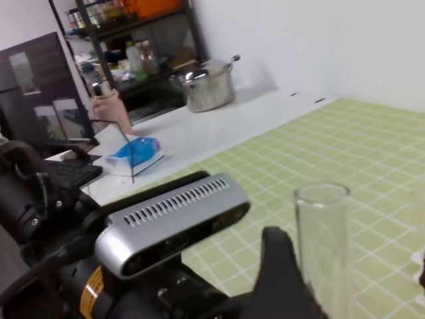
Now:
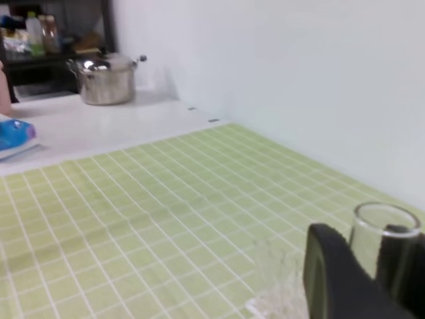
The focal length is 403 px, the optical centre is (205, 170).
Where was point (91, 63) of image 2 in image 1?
[191, 73]
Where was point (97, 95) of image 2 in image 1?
[202, 102]
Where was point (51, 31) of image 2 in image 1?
[148, 55]
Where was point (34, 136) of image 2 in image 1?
[159, 148]
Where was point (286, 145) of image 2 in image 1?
[407, 107]
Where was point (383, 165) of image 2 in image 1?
out of view
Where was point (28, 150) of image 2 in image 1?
[156, 161]
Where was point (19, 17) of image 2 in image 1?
[117, 50]
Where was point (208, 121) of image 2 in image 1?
[315, 102]
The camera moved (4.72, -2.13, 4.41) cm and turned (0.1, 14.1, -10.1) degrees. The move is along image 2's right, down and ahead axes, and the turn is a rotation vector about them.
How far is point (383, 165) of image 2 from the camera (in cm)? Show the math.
In image 1: out of view, so can't triangulate
Estimated depth ≈ 79.7 cm
